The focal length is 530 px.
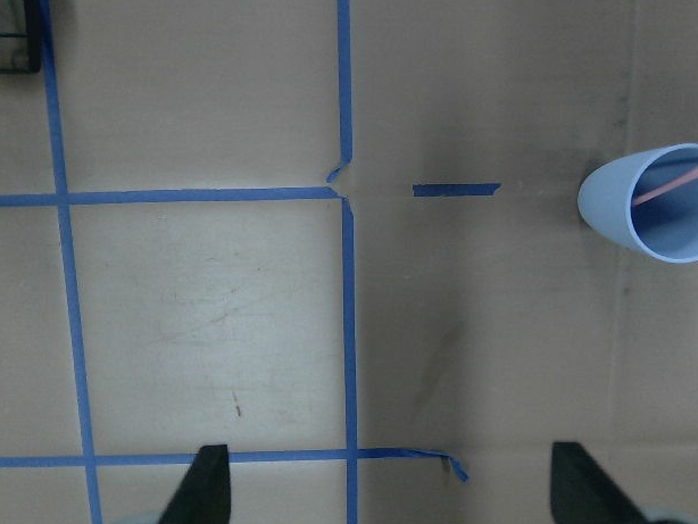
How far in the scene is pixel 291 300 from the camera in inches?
18.27

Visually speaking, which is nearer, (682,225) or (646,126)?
(682,225)

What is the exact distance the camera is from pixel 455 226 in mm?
454

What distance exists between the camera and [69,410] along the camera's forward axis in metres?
0.480

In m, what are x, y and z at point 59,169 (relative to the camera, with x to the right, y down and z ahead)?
(-0.244, -0.078, 0.444)

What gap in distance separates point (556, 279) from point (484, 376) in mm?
108

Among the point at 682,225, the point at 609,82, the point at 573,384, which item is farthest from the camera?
the point at 573,384

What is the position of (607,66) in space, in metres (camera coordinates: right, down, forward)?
(0.214, -0.162, 0.431)

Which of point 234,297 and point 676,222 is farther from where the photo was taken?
point 234,297

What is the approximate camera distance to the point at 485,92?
0.435m

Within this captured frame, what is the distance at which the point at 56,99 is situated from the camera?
0.434 metres

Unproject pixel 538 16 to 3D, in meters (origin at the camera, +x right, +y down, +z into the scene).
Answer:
(0.154, -0.200, 0.424)

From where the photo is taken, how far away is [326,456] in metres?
0.489

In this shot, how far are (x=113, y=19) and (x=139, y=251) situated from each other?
0.190 metres

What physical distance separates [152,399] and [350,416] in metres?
0.180

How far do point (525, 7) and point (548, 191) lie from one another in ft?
0.496

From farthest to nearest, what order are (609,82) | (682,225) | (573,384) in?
1. (573,384)
2. (609,82)
3. (682,225)

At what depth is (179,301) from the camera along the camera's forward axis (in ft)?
1.522

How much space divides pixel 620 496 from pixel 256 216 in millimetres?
375

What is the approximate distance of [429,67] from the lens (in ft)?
1.414

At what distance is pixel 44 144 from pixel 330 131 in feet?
0.783

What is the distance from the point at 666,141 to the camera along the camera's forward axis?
17.42 inches
